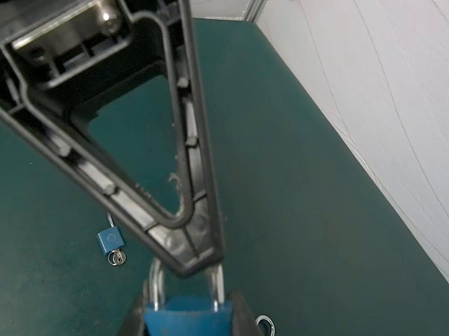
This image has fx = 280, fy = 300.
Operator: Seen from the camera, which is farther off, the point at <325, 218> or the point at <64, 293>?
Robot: the point at <325, 218>
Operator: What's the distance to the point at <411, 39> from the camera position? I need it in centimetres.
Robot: 51.9 cm
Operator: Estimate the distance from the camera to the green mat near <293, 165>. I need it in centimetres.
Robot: 53.7 cm
